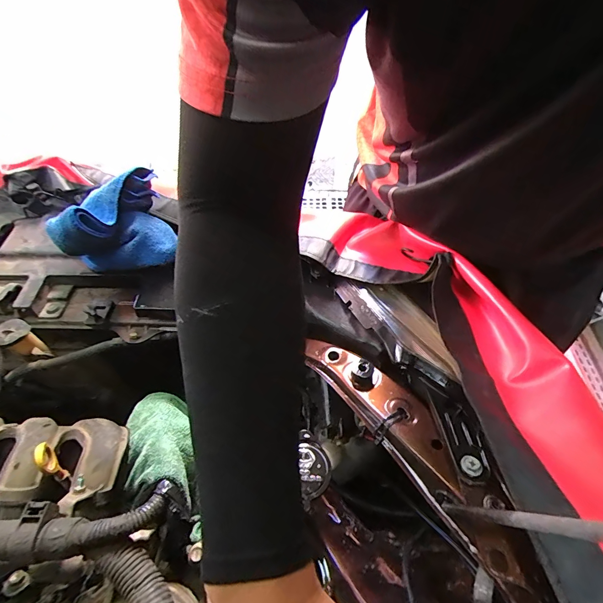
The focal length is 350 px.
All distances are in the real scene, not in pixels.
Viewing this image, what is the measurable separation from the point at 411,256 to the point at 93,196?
434 mm

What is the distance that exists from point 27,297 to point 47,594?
0.367 metres

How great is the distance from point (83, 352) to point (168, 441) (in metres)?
0.209

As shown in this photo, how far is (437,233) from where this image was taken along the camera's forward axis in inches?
15.07

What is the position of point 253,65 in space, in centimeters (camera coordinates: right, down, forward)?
(-2.4, -11.9, 17.7)

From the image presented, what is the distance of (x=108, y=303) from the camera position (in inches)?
20.18

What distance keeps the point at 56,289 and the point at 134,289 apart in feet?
0.377

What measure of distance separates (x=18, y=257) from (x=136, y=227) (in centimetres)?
21.3

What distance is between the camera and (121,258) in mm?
505

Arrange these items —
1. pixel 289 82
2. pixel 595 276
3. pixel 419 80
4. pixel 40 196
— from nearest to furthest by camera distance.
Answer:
pixel 289 82
pixel 419 80
pixel 595 276
pixel 40 196

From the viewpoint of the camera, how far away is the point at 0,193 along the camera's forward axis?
0.605 m

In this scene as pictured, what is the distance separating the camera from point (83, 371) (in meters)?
0.593

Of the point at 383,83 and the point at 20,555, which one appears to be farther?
the point at 20,555

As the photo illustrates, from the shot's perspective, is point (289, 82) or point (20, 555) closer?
point (289, 82)

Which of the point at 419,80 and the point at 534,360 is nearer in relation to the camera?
the point at 419,80

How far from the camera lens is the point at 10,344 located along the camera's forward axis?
1.505 ft

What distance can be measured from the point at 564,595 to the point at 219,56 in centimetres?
34.5

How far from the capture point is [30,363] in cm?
48.0

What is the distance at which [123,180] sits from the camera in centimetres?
48.0

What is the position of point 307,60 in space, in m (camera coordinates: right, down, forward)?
(0.003, -0.126, 0.185)

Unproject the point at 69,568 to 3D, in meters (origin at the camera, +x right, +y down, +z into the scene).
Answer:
(-0.214, 0.246, 0.326)

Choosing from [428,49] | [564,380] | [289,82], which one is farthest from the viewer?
[564,380]

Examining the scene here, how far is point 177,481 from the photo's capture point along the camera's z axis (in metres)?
0.353
